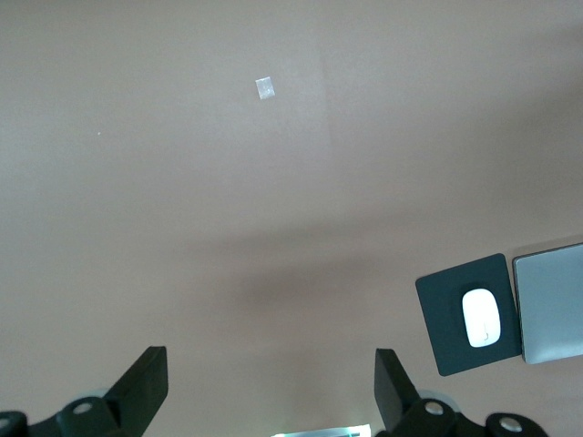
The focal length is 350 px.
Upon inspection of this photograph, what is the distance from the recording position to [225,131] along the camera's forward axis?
0.571 metres

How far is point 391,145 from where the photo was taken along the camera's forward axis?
57.5 centimetres

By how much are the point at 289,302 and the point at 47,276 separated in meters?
0.430

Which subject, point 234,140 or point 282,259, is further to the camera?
point 282,259

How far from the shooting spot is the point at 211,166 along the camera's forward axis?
22.92 inches

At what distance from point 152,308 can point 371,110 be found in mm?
508

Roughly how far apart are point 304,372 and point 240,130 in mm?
452

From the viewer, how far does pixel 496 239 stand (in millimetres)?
607

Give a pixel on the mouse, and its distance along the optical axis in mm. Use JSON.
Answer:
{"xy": [481, 317], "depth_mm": 620}

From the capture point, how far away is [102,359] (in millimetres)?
652

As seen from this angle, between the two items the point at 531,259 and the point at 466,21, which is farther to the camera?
the point at 531,259

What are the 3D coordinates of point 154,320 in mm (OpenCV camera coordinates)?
(-253, 177, 636)

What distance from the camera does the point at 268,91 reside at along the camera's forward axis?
1.829 feet

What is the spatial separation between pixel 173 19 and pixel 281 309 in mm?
502

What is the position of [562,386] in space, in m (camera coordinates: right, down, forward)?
(0.510, 0.312, 0.666)

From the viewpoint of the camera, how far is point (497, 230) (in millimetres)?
604

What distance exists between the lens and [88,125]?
568 millimetres

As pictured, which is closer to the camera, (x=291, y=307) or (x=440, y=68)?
(x=440, y=68)
